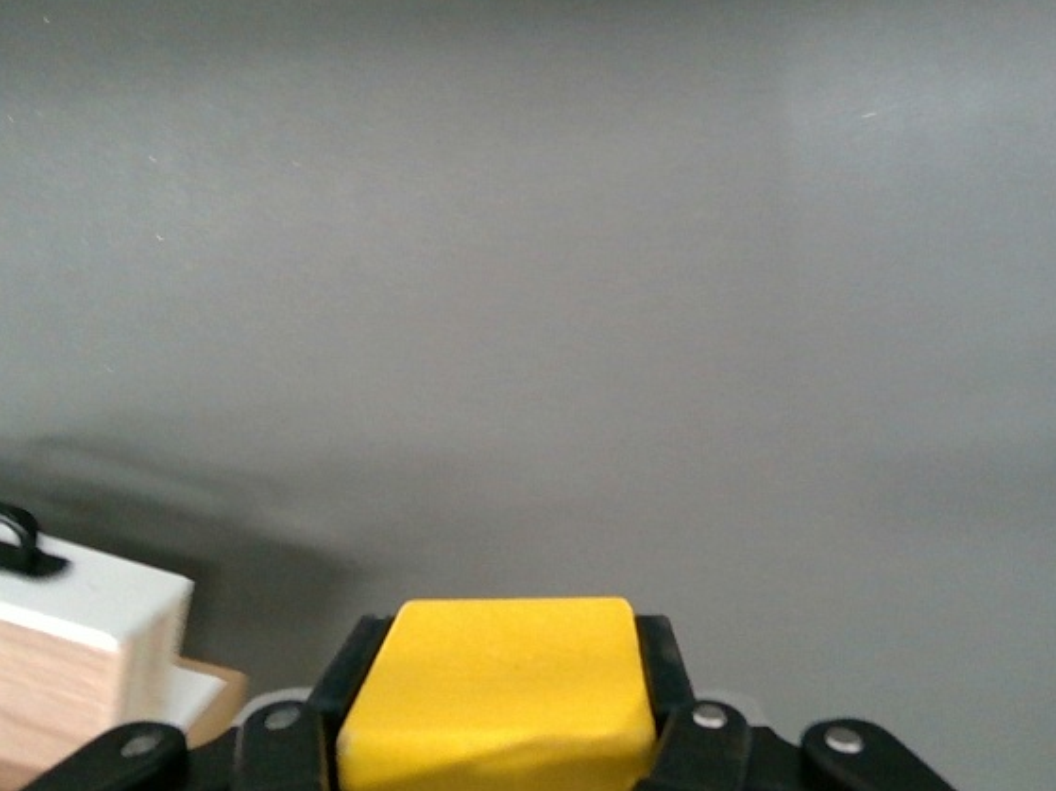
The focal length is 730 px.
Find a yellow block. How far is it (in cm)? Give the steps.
Pixel: (497, 733)
Endpoints: (342, 726), (652, 726)
Size in pixels = 652 - 342 = 310 px
True size ≈ 4.7 cm
Distance from the camera = focal length * true size / size in pixels = 730 * 4.7 / 310 = 11.1 cm
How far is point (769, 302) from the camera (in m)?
0.523
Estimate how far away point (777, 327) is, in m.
0.526
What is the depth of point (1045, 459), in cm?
54.0
